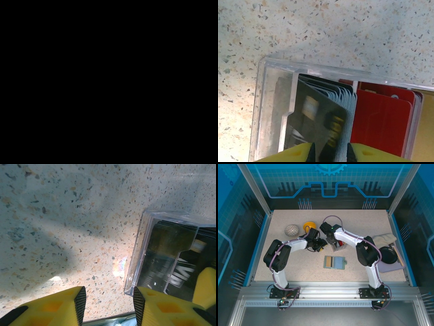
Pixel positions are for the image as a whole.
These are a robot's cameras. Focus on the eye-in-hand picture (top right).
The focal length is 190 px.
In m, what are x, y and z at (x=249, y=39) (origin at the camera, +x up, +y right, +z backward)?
(0.029, -0.053, -0.132)

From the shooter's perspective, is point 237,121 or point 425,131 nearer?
point 425,131

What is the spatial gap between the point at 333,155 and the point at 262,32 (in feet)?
0.311

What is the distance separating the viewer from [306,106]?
0.342 feet

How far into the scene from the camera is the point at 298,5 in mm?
140

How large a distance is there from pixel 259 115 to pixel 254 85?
0.023m

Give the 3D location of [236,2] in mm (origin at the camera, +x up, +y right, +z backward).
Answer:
(52, -59, -126)

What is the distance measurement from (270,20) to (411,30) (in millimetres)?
126

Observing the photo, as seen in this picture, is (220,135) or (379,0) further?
(379,0)

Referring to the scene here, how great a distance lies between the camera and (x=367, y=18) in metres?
0.159

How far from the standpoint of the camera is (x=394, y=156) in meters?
0.074

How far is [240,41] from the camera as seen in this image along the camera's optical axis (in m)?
0.130

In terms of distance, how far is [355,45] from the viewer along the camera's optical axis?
0.522 feet

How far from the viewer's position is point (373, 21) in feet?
0.530

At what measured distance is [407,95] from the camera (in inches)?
4.27

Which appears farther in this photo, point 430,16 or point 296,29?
point 430,16

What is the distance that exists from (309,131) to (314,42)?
7.2 cm
